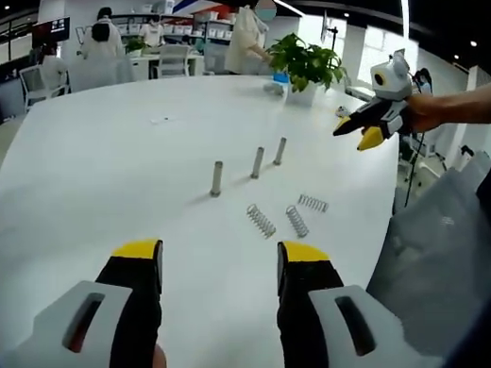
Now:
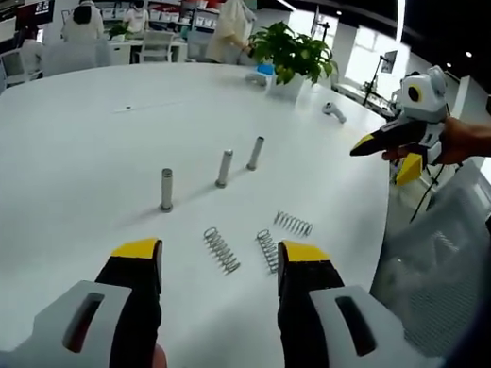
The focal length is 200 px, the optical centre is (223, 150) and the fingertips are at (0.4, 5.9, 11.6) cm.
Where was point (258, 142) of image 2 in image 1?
[281, 142]
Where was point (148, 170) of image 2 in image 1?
[182, 171]
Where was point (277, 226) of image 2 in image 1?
[300, 205]
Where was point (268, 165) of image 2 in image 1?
[291, 162]
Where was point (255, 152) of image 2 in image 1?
[280, 150]
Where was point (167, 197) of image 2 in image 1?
[217, 184]
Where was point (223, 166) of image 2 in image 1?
[257, 160]
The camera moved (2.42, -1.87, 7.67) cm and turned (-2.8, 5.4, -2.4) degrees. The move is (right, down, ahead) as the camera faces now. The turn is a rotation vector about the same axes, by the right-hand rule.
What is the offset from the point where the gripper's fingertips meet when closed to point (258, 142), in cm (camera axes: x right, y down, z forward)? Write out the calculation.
In image 1: (281, 142)
Lens distortion: small
With the camera's turn undone = (281, 142) rotated by (2.8, -5.4, 2.4) degrees = (262, 134)
Shift in y = 134 - 142 = -8 px, too small to triangulate
Depth ≈ 30.8 cm
Right of the camera = (x - centre x) × depth / focal length = (258 - 223) × 30.8 / 200 = 5.4 cm
Down from the camera = (y - centre y) × depth / focal length = (142 - 150) × 30.8 / 200 = -1.2 cm
Offset = (right, down, depth) - fingertips = (5.4, -1.2, 30.8) - (0.4, 5.9, 11.6) = (5.0, -7.1, 19.2) cm
Between the fingers? no
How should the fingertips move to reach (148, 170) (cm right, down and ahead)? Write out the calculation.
In image 1: (182, 171)
Lens distortion: too large to triangulate
Depth ≈ 28.0 cm
Right of the camera ≈ -11.1 cm
Down from the camera ≈ 2.9 cm
Offset = (right, down, depth) - fingertips = (-11.1, 2.9, 28.0) - (0.4, 5.9, 11.6) = (-11.5, -3.0, 16.4) cm
Between the fingers? no
